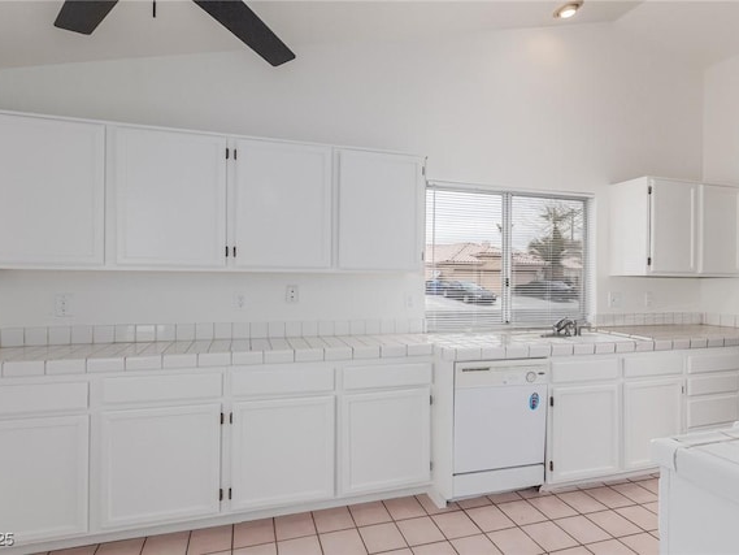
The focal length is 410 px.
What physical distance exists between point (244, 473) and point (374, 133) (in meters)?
2.32

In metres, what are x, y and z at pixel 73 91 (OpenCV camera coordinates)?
(-1.74, -1.09, 2.37)

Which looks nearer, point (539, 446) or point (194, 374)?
point (194, 374)

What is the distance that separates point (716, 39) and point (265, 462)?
4726 mm

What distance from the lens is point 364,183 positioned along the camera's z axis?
2.61 meters

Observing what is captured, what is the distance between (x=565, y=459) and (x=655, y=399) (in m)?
0.80

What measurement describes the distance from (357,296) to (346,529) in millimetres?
1406

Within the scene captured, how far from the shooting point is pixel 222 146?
2322mm

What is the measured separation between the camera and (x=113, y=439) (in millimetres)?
1989

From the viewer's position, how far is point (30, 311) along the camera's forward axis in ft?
7.51

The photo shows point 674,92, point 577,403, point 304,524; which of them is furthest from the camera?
point 674,92

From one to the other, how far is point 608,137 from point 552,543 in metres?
3.17

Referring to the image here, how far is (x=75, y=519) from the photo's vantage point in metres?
1.94

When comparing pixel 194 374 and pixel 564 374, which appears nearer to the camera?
pixel 194 374

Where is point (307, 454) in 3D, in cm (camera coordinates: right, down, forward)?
(-35, 98, 229)

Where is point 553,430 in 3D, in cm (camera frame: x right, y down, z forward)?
(115, 96, 263)

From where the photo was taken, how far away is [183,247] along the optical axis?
227 cm

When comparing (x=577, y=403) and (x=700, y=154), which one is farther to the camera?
(x=700, y=154)

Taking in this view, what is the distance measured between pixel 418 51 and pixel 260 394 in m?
2.62

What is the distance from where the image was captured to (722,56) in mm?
3723

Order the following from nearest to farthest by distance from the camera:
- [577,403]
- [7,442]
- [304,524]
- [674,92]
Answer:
[7,442], [304,524], [577,403], [674,92]

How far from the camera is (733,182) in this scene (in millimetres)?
3698

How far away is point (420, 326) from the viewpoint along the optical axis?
3073 mm
